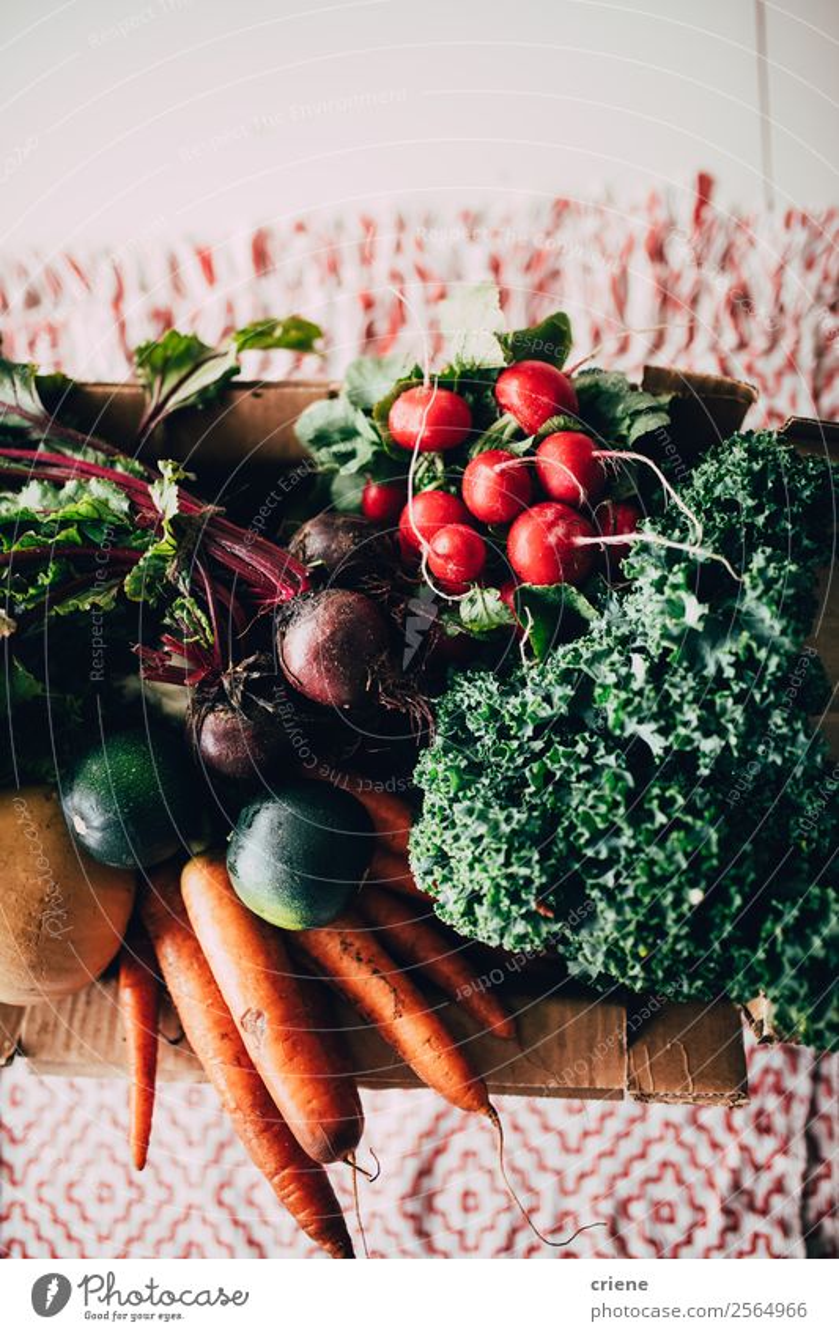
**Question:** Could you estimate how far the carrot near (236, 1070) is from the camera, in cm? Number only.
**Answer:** 57.8

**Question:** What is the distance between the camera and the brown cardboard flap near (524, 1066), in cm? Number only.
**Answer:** 56.7

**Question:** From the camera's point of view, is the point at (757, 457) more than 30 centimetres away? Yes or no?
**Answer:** yes

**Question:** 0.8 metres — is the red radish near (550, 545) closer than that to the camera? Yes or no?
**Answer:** yes

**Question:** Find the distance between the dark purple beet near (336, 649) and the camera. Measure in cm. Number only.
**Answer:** 52.3

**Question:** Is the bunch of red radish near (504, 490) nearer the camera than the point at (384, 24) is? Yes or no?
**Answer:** yes

